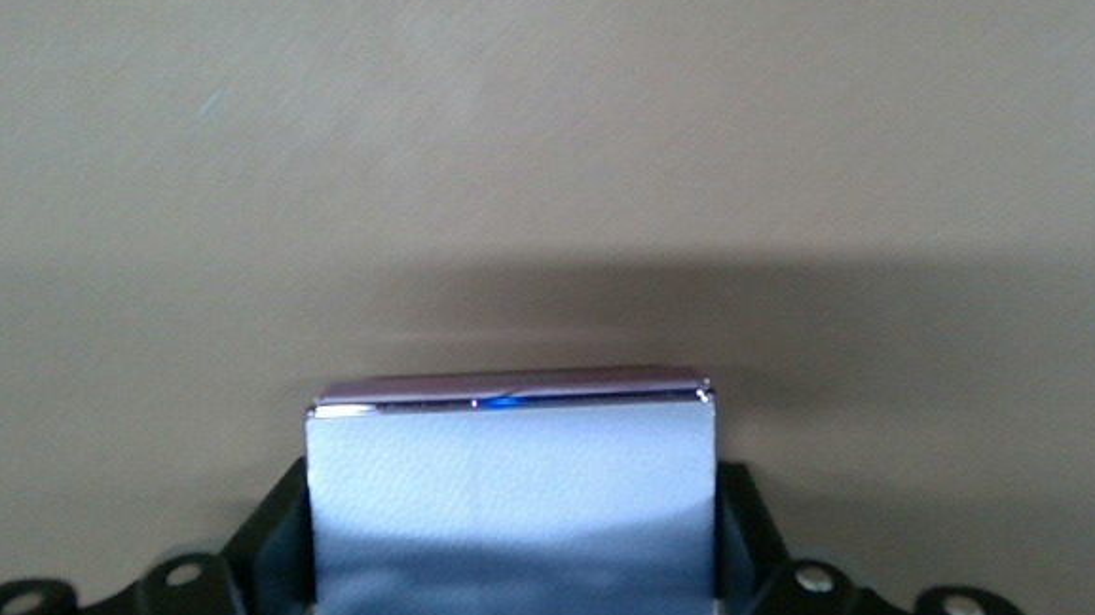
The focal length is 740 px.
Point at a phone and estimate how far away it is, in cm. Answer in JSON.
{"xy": [511, 521], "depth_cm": 13.0}
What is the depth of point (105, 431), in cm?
15.3
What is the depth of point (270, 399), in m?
0.15
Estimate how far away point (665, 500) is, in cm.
13.1
